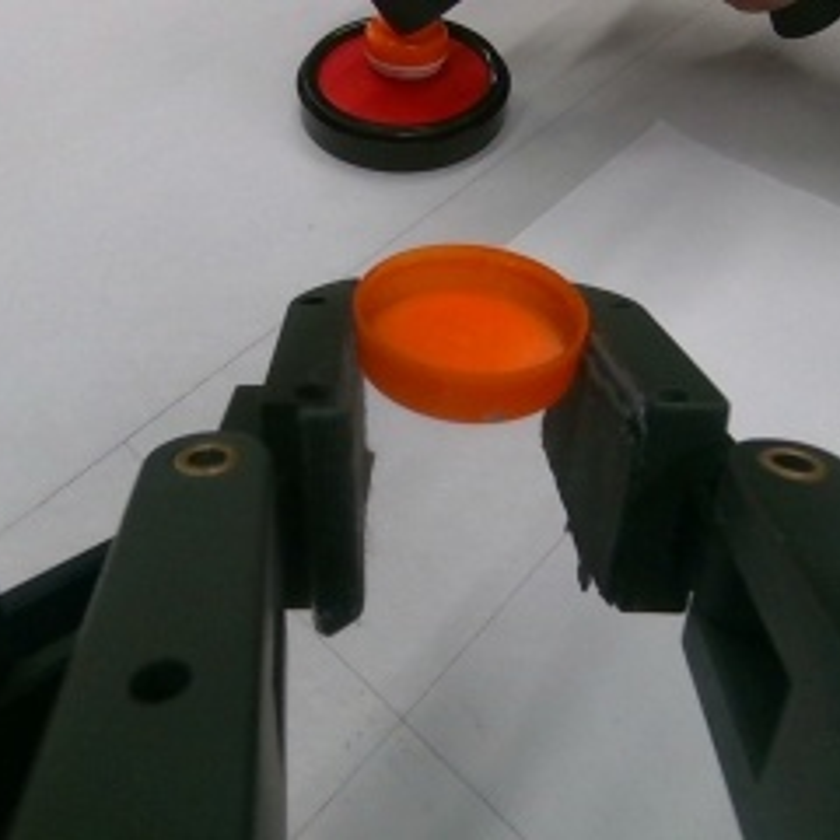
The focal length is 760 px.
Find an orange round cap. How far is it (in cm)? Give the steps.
Location: (470, 327)
Edge pixels: (358, 334), (589, 334)
Apparent size = 589 − 358 = 231 px
True size ≈ 3.1 cm
Distance from the camera = focal length × true size / apparent size = 760 × 3.1 / 231 = 10.2 cm
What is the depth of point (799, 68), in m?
0.271
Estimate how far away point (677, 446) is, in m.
0.084
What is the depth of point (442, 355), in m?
0.104
